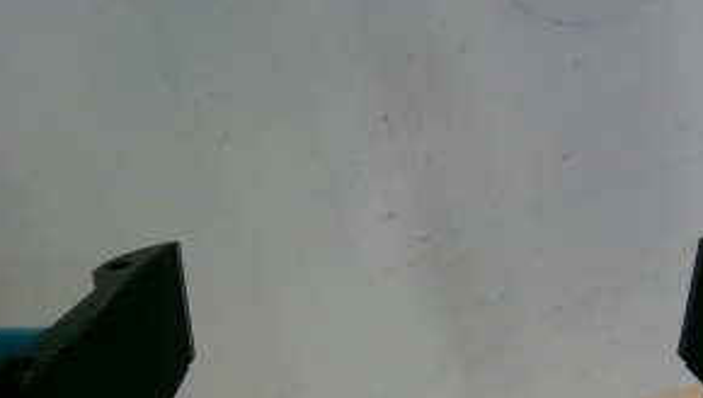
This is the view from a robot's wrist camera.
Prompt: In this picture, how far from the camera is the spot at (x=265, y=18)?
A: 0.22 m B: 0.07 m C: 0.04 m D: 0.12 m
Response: A

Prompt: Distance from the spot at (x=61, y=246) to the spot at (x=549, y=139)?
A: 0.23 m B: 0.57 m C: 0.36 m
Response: A

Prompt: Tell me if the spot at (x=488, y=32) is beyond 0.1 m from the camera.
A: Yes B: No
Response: A

